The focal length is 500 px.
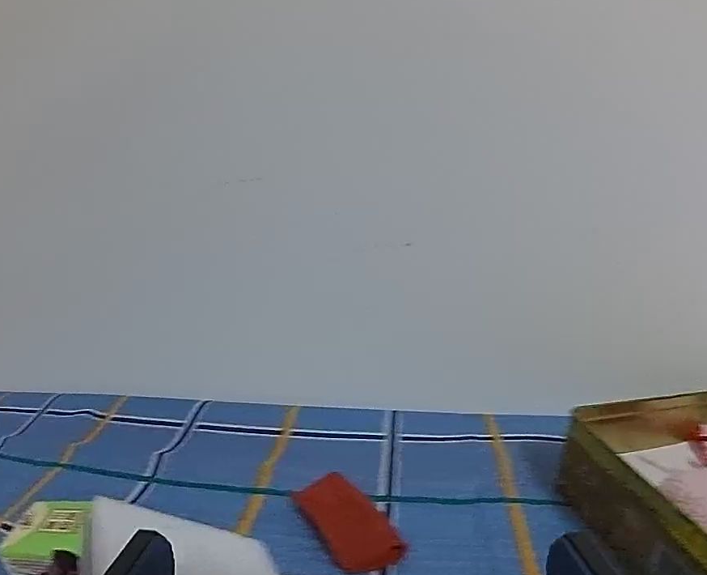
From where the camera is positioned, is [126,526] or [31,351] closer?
[126,526]

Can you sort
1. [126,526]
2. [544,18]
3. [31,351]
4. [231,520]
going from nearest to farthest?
[126,526], [231,520], [544,18], [31,351]

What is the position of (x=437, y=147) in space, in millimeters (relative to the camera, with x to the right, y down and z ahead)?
(62, -107, 362)

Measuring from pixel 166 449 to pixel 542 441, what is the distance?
281 mm

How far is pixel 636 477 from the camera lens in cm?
21.3

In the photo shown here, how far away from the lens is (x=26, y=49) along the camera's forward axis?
0.358m

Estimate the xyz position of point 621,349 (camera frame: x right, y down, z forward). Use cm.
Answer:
(22.5, 4.3, 37.1)

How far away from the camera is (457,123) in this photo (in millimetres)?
353

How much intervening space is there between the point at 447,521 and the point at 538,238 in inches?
8.74

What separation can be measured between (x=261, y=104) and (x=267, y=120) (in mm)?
14

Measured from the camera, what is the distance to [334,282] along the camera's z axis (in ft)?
1.306

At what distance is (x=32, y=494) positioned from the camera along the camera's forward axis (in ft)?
0.846

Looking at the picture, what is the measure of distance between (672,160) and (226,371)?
424 millimetres

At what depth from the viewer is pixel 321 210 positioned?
38.7cm

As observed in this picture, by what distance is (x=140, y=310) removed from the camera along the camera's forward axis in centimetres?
40.8

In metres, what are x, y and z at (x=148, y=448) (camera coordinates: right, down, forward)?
(-0.150, 0.111, 0.323)

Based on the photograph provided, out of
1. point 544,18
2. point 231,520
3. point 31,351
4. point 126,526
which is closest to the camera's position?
point 126,526

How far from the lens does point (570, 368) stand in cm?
37.8

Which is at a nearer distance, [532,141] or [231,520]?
[231,520]

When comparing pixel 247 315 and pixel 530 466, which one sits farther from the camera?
pixel 247 315

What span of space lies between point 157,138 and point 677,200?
43.3cm

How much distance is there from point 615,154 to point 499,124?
9.8cm

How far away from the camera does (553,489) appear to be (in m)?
0.282
